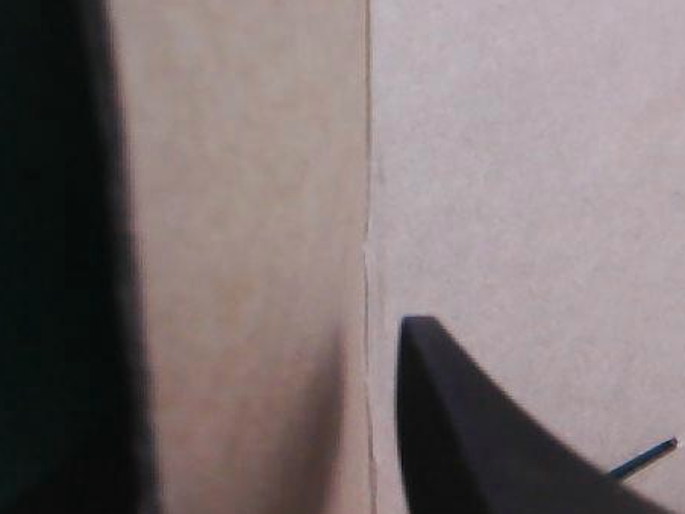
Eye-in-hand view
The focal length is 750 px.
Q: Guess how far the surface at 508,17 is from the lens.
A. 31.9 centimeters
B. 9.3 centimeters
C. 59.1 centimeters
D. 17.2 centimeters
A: D
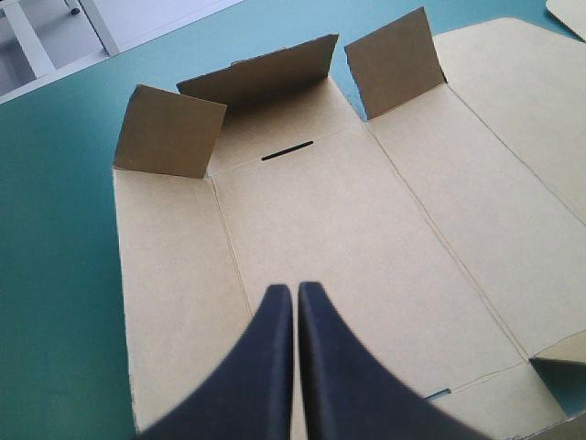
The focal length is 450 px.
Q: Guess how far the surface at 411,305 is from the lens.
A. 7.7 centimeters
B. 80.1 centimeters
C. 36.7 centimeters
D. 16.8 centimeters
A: C
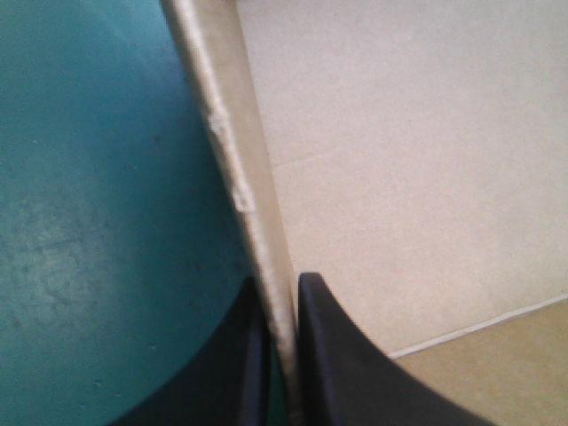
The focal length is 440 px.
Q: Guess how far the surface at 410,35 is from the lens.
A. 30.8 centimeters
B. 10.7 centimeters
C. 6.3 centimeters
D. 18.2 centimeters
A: D
